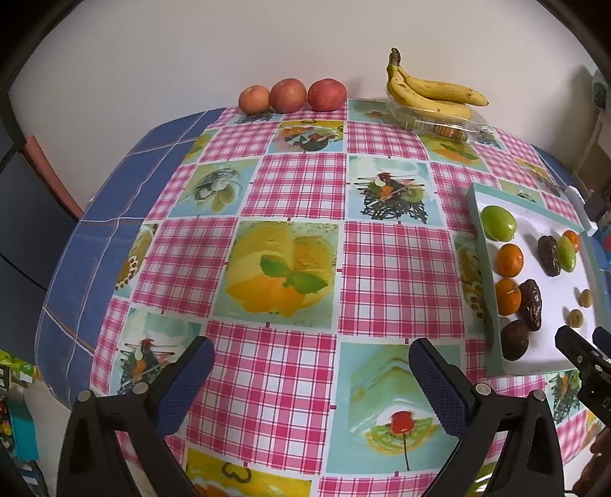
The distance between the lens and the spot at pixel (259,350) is 0.194 metres.
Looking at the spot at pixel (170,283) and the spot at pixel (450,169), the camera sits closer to the spot at pixel (170,283).
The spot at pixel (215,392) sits 0.174 metres from the camera.
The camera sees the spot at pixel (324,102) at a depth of 0.367 metres.
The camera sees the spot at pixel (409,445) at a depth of 0.139 metres.
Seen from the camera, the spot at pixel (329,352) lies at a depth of 0.188 metres.
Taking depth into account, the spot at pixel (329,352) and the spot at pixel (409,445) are 0.111 metres apart.
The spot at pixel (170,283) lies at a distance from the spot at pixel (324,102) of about 0.407 metres.
